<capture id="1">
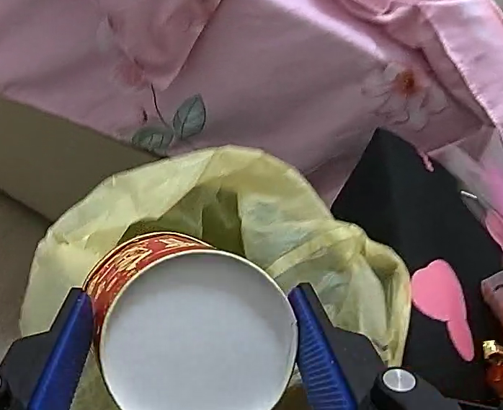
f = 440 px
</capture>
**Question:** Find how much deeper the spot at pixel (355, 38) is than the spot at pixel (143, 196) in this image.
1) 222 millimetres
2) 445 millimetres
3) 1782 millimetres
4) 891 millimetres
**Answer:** 1) 222 millimetres

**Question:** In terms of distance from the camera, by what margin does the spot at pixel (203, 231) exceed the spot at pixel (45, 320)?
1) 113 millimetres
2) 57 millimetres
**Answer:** 1) 113 millimetres

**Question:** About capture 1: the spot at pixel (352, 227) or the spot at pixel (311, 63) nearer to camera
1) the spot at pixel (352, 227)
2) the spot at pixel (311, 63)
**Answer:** 1) the spot at pixel (352, 227)

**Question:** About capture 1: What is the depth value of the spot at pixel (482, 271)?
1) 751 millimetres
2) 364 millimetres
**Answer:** 2) 364 millimetres

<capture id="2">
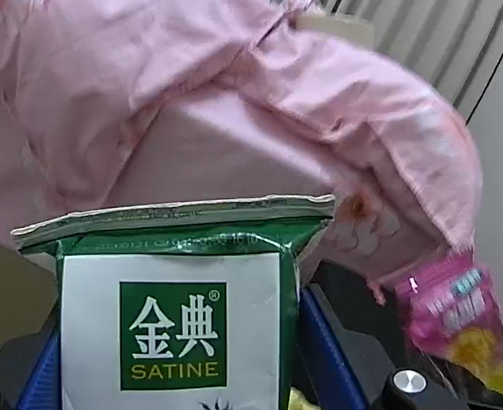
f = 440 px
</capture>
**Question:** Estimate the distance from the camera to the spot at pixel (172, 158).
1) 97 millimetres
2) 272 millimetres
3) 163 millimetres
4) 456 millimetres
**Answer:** 4) 456 millimetres

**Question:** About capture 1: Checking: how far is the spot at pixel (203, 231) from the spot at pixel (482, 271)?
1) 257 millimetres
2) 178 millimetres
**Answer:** 1) 257 millimetres

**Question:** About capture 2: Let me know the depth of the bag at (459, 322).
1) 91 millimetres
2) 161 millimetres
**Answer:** 2) 161 millimetres

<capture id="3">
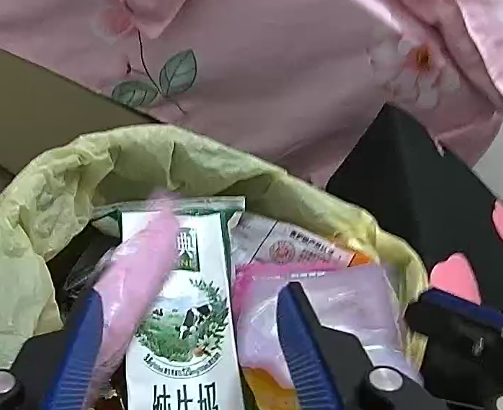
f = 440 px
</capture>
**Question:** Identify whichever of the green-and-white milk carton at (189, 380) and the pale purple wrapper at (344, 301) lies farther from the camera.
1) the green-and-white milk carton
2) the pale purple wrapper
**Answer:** 2) the pale purple wrapper

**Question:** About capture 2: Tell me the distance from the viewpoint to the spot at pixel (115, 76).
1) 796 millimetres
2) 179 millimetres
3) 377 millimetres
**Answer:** 3) 377 millimetres

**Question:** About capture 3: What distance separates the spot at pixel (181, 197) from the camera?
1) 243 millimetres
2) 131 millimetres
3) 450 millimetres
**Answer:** 1) 243 millimetres

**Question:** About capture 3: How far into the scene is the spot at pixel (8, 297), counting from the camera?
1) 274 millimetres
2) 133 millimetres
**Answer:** 2) 133 millimetres

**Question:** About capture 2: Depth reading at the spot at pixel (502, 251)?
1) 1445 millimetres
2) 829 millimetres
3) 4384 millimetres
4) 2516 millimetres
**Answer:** 1) 1445 millimetres

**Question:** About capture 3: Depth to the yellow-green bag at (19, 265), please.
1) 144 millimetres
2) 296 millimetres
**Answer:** 1) 144 millimetres

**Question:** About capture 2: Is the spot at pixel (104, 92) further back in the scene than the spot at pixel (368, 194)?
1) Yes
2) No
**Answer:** 2) No

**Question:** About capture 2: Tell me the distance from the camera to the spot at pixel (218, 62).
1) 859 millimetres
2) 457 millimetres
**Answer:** 2) 457 millimetres

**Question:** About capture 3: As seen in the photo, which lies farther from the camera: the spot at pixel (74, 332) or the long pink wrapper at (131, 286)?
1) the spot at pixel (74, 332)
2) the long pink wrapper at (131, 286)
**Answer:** 2) the long pink wrapper at (131, 286)

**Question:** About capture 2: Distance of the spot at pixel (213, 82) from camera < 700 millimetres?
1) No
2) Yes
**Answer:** 2) Yes

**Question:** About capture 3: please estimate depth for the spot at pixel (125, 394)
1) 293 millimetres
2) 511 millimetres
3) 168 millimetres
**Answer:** 3) 168 millimetres

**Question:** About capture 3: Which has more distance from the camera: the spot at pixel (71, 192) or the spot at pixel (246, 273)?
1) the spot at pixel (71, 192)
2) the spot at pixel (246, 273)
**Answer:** 2) the spot at pixel (246, 273)

